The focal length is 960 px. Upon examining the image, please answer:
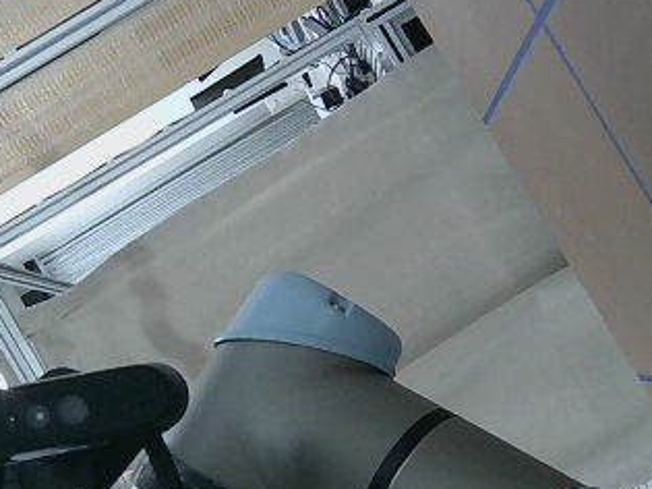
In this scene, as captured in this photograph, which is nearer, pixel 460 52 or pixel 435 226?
pixel 460 52

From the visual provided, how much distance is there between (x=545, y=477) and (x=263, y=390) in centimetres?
12.1

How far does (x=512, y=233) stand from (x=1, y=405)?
4.785 feet

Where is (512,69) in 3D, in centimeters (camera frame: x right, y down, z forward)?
(20.1, -18.7, 104.5)

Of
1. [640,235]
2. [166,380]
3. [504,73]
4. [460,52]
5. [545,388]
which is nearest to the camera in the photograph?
[166,380]

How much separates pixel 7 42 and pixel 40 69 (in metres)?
0.415

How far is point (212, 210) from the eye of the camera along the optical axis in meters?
1.759

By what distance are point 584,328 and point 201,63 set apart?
2.751ft

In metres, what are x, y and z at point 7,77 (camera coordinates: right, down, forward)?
(-0.417, -0.216, 1.288)

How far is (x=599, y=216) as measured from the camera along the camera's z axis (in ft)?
3.370

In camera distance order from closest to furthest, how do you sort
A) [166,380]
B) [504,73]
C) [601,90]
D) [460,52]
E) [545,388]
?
[166,380], [601,90], [504,73], [460,52], [545,388]

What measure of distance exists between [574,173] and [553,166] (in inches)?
2.49

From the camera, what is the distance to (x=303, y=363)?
40.8 cm

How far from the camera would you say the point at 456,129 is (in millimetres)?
1706

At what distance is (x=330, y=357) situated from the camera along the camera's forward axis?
413 mm

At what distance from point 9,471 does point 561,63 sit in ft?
2.318

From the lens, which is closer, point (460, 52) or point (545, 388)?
point (460, 52)

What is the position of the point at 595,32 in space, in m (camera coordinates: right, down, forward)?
(0.221, -0.173, 0.795)

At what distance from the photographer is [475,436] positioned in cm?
38.5

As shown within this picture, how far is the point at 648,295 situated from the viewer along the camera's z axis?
1009 mm

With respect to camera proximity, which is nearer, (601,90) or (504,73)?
(601,90)

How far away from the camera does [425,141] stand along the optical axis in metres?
1.712

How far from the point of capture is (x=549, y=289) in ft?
5.515
